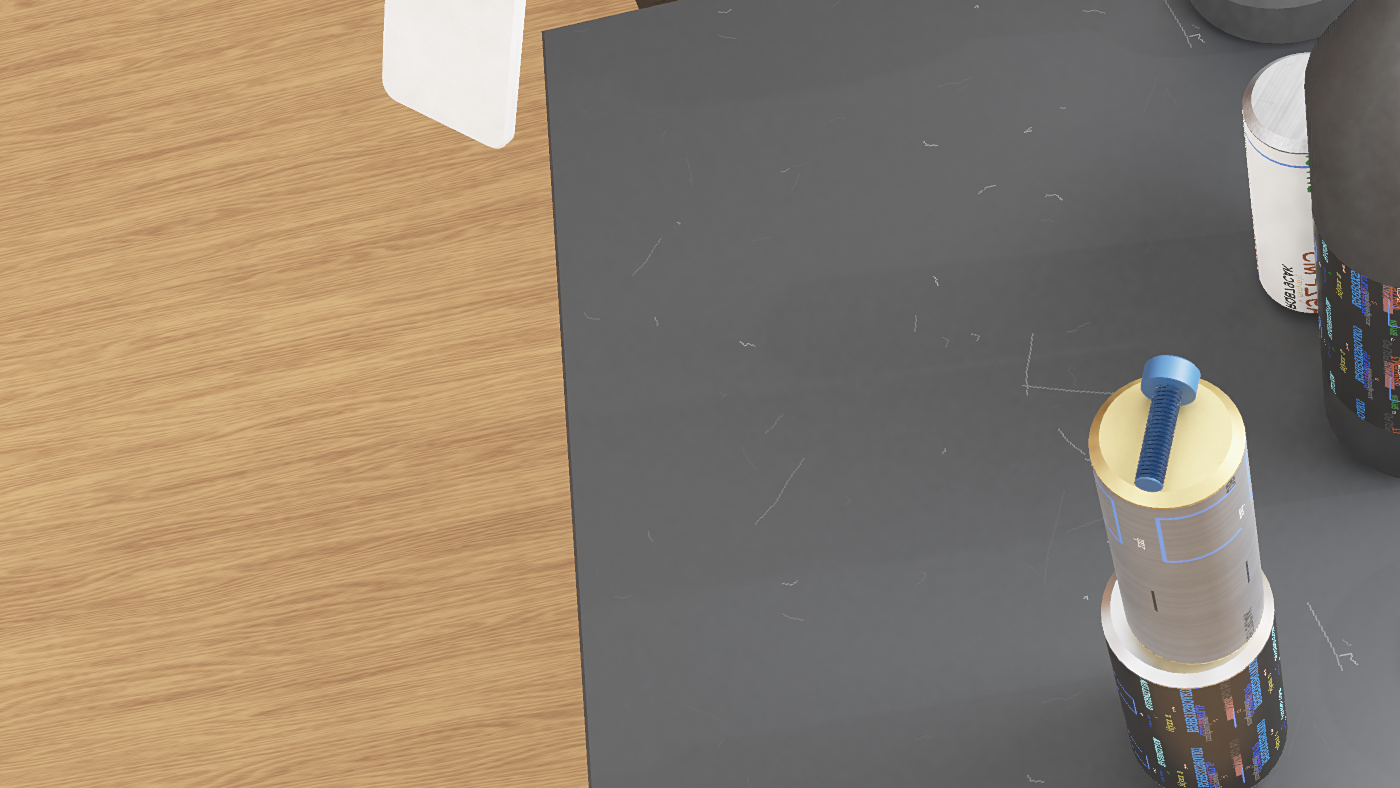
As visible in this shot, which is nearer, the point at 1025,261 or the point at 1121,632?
the point at 1121,632

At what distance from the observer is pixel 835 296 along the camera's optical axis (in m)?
1.234

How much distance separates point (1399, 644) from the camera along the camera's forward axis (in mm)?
1074

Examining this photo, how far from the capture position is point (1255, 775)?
1.044 meters

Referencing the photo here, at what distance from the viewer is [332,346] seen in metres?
2.232

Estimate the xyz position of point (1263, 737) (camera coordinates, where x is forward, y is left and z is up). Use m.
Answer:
(1.021, -0.228, -0.139)

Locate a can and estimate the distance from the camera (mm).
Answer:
(1181, 526), 862 mm

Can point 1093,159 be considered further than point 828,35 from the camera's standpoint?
No

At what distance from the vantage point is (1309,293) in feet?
3.762

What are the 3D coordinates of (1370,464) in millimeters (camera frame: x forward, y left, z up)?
(1117, -296, -31)

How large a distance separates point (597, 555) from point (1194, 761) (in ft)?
1.015

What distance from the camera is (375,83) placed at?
93.69 inches

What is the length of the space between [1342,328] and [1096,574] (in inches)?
6.40

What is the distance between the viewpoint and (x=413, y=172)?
231.2 centimetres

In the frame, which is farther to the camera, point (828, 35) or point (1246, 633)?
point (828, 35)

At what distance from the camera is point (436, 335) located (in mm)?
2211

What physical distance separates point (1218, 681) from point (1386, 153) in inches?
8.16

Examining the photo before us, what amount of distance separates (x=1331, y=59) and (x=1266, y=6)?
0.994ft
